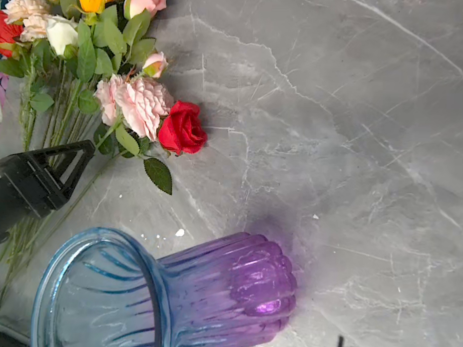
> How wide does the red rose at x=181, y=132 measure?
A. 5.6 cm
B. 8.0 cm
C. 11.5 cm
A.
